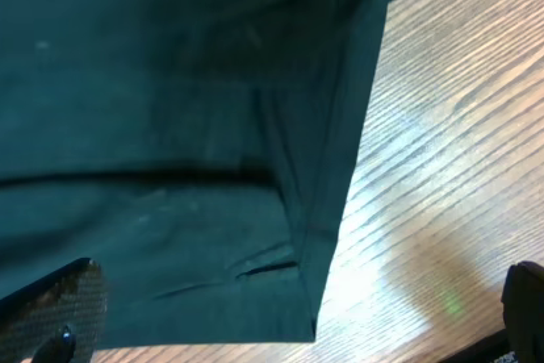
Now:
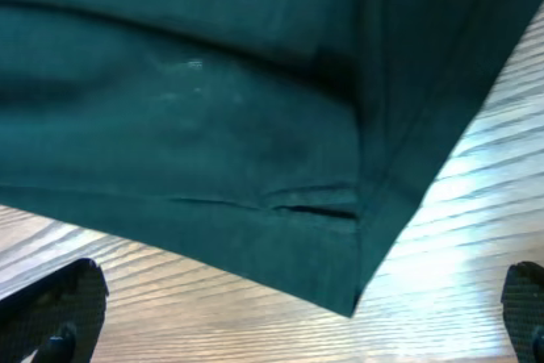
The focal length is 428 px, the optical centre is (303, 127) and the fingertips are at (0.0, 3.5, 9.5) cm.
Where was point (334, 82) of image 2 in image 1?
[258, 176]
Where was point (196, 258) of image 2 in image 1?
[178, 342]
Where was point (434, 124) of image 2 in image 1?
[329, 183]
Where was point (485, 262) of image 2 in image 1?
[392, 265]
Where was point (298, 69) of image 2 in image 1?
[232, 174]
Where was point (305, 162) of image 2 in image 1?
[249, 237]
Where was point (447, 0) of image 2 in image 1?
[315, 109]
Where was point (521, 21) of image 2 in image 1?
[360, 110]
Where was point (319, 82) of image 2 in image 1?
[249, 179]
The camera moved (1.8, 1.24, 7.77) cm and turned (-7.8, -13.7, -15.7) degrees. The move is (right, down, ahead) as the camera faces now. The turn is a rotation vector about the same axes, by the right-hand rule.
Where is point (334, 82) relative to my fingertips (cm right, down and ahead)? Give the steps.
In image 1: (258, 176)
Lens distortion: small
Without the rotation = (258, 176) rotated by (7.8, 13.7, 15.7) degrees = (356, 118)
Parallax in y = 118 − 82 = 36 px
Pixels from centre = 118 − 127 = -9 px
Depth = (focal length × move down − pixels from centre × move ahead) / parallax = (428 × 1.24 − (-9) × 7.77) / 36 = (530.72 − (-69.93)) / 36 = 600.65 / 36 = 16.7 cm
Right of the camera = (x − centre x) × depth / focal length = (334 − 303) × 16.7 / 428 = 1.2 cm
Down from the camera = (y − centre y) × depth / focal length = (82 − 127) × 16.7 / 428 = -1.8 cm
Offset = (right, down, depth) − fingertips = (1.2, -1.8, 16.7) − (0.0, 3.5, 9.5) = (1.2, -5.3, 7.2) cm
If I closed now, would that point be between the fingertips? no
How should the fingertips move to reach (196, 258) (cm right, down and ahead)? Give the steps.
In image 1: (178, 342)
Lens distortion: small
Without the rotation = (178, 342) rotated by (7.8, 13.7, 15.7) degrees = (246, 241)
Parallax in x = 246 − 196 = 50 px
Pixels from centre = 246 − 303 = -57 px
Depth = (focal length × move right − pixels from centre × move ahead) / parallax = (428 × 1.8 − (-57) × 7.77) / 50 = (770.4 − (-442.89)) / 50 = 1213.29 / 50 = 24.3 cm
Right of the camera = (x − centre x) × depth / focal length = (196 − 303) × 24.3 / 428 = -6.1 cm
Down from the camera = (y − centre y) × depth / focal length = (258 − 127) × 24.3 / 428 = 7.4 cm
Offset = (right, down, depth) − fingertips = (-6.1, 7.4, 24.3) − (0.0, 3.5, 9.5) = (-6.1, 3.9, 14.8) cm
If I closed now, would that point be between the fingertips? no
